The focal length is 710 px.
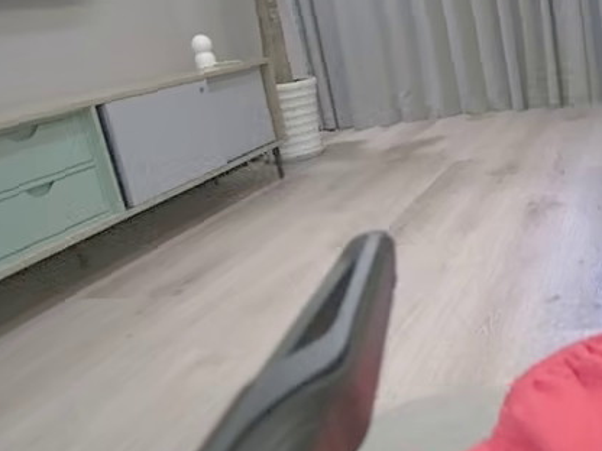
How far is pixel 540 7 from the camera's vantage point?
11.366ft

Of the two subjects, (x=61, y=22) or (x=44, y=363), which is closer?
(x=44, y=363)

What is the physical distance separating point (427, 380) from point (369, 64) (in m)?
2.947

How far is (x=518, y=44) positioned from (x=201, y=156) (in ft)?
6.069

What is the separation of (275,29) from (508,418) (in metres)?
3.254

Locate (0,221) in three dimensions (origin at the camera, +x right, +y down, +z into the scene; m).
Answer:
(-0.701, -0.012, 2.011)

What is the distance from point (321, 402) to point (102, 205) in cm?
228.1

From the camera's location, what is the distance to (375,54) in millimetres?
3926

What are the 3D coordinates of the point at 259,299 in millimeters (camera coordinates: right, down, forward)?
(-90, 180, 1840)

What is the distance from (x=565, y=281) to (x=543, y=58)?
2391 millimetres

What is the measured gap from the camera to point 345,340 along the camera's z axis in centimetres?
8.5

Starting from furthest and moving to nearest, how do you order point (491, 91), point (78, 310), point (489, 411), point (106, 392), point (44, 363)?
point (491, 91)
point (78, 310)
point (44, 363)
point (106, 392)
point (489, 411)

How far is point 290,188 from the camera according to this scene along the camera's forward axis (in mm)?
2934

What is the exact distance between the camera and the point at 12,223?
203.7cm

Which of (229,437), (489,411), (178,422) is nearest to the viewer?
(229,437)

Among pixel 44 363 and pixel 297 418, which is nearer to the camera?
pixel 297 418

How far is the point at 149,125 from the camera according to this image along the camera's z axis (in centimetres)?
242.4

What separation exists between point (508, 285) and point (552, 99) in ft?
7.708

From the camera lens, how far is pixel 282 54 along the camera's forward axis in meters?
3.452

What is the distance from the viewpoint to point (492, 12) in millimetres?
3585

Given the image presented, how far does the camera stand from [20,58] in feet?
8.274

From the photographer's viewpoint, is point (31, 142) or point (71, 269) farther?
point (71, 269)

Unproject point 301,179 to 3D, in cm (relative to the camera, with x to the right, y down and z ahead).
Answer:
(1.1, -18.8, 305.1)
